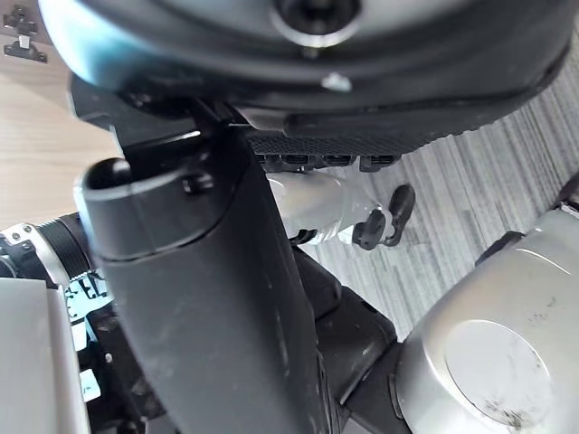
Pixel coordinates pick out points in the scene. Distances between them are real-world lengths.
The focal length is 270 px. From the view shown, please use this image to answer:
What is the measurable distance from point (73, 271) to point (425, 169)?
2.473ft

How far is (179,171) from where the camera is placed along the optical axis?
0.046m

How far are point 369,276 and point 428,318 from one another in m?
0.733

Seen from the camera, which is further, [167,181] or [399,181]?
[399,181]

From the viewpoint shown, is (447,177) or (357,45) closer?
(357,45)

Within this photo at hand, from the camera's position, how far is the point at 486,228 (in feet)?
2.171

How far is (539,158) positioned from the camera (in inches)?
23.27

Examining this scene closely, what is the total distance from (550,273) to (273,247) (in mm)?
196

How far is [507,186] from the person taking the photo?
0.629 m

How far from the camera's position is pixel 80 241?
0.761 feet

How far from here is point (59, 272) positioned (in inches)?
8.64

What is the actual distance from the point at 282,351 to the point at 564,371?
156 millimetres

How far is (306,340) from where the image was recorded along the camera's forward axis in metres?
0.070

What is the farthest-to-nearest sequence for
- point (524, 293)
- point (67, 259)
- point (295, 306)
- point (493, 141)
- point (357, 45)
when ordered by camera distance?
point (493, 141), point (67, 259), point (524, 293), point (295, 306), point (357, 45)

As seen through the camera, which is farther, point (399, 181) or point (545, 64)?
point (399, 181)

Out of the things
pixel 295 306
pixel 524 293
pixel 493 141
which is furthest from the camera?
pixel 493 141

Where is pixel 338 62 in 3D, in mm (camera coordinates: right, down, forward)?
(7, -26, 45)

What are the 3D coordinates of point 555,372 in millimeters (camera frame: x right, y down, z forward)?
(125, 73, 128)

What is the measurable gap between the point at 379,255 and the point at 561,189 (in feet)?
1.434

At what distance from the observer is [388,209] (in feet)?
2.570

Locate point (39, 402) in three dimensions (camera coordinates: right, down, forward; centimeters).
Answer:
(-9.2, 6.6, 9.5)

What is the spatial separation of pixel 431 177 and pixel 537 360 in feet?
2.182

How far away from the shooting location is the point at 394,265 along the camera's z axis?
80.5cm
